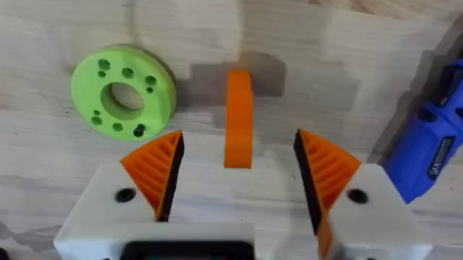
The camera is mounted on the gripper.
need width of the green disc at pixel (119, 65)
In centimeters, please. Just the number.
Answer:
8.4
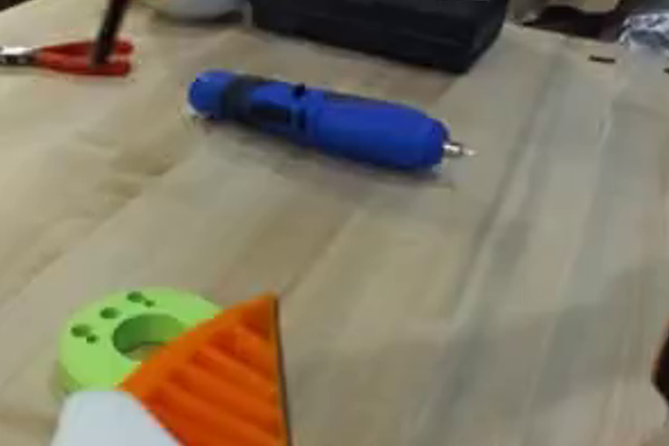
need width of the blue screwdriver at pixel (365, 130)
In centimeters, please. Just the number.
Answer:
4.1
